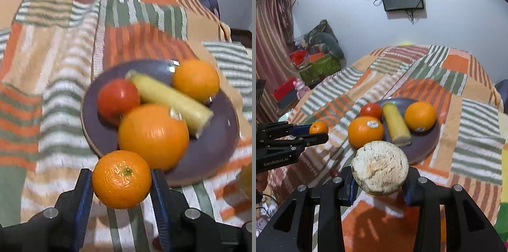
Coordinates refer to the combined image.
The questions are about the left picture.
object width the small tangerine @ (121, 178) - 3.3 centimeters
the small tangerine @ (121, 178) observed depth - 10.1 centimeters
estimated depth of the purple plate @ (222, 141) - 22.0 centimeters
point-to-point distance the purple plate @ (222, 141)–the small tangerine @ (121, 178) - 16.6 centimeters
